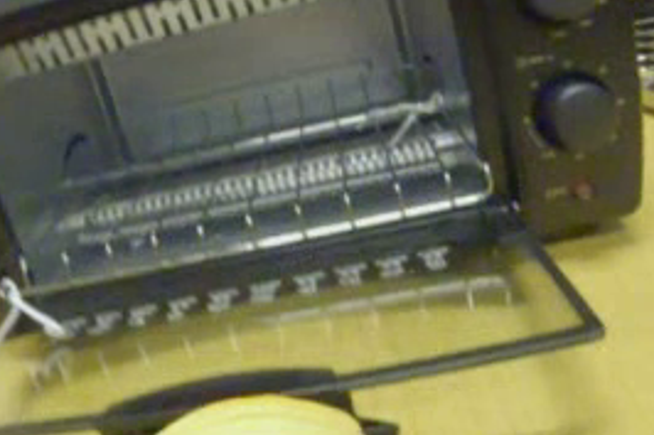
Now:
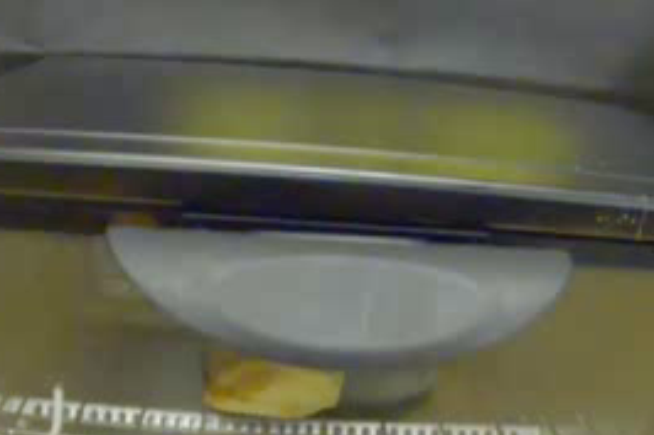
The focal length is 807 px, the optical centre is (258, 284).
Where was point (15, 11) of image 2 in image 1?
out of view
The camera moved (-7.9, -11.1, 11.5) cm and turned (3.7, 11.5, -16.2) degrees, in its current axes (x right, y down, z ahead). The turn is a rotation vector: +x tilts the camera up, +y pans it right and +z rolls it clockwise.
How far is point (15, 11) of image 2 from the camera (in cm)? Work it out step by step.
Same point in image 1: out of view, so can't triangulate
Depth by eye ≈ 55.4 cm
